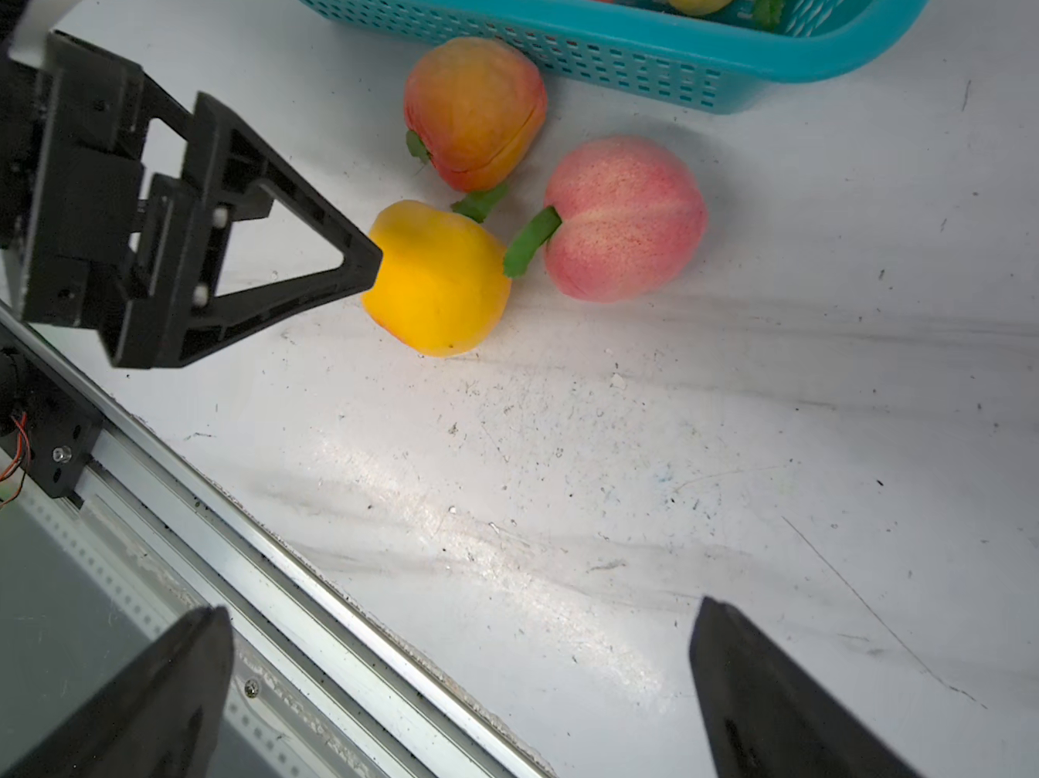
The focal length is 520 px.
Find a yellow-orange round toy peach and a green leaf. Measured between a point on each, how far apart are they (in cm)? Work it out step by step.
Yellow-orange round toy peach: pixel (474, 88), depth: about 25.4 cm
Green leaf: pixel (541, 227), depth: about 23.7 cm
Gap in the image plane: about 7.4 cm
Depth gap = 25.4 - 23.7 = 1.7 cm
Total distance = sqrt(gap in the image plane^2 + depth gap^2) = sqrt(7.4^2 + 1.7^2) = 7.6 cm
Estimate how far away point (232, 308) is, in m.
0.154
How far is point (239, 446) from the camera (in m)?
0.346
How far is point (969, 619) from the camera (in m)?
0.222
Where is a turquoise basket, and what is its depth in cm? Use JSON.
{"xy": [871, 1], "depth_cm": 16.9}
